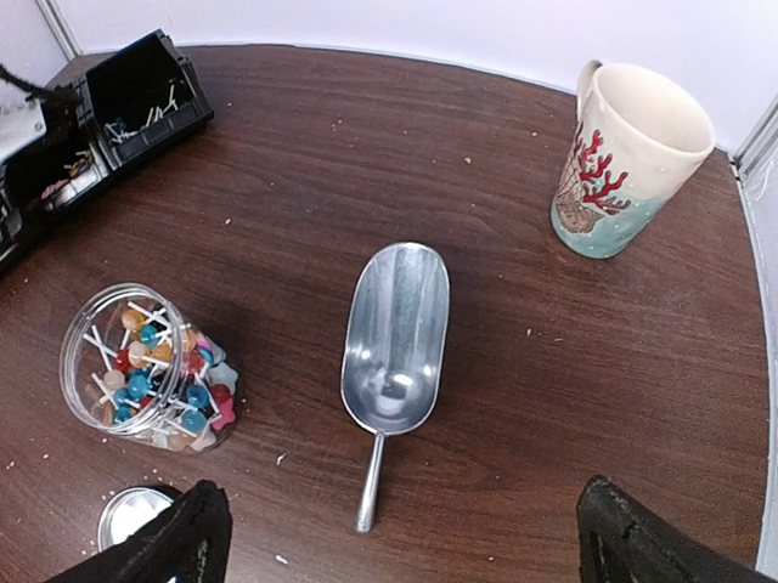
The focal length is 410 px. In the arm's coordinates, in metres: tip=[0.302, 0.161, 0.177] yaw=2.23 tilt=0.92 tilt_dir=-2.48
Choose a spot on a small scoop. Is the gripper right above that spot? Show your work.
Small scoop: pixel (395, 337)
Spot straight below the gripper: (405, 503)
Gap right in the image ≈ -0.004 m
Gap up in the image ≈ 0.096 m
Image right, in the arm's axes = (cos(yaw), sin(yaw)) = (cos(2.23), sin(2.23)) = (-0.612, 0.790)
Image up, in the arm's axes = (-sin(yaw), cos(yaw)) = (-0.790, -0.612)
Move = gap right × image right + gap up × image up = -0.004 × (-0.612, 0.790) + 0.096 × (-0.790, -0.612) = (-0.073, -0.062) m
Goal = tip + move = (0.302, 0.161) + (-0.073, -0.062) = (0.229, 0.099) m
Length of the move = √((-0.073)² + (-0.062)²) = 0.096 m
Lined up (within 0.02 m)? 0.096 ≥ 0.02, so no
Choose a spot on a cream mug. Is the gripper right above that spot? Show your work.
Cream mug: pixel (620, 134)
Spot straight below the gripper: (405, 503)
Gap right in the image ≈ 0.134 m
Gap up in the image ≈ 0.184 m
Image right, in the arm's axes = (cos(yaw), sin(yaw)) = (cos(2.23), sin(2.23)) = (-0.612, 0.790)
Image up, in the arm's axes = (-sin(yaw), cos(yaw)) = (-0.790, -0.612)
Move = gap right × image right + gap up × image up = 0.134 × (-0.612, 0.790) + 0.184 × (-0.790, -0.612) = (-0.227, -0.007) m
Goal = tip + move = (0.302, 0.161) + (-0.227, -0.007) = (0.075, 0.154) m
Length of the move = √((-0.227)² + (-0.007)²) = 0.227 m
Lined up (within 0.02 m)? 0.227 ≥ 0.02, so no
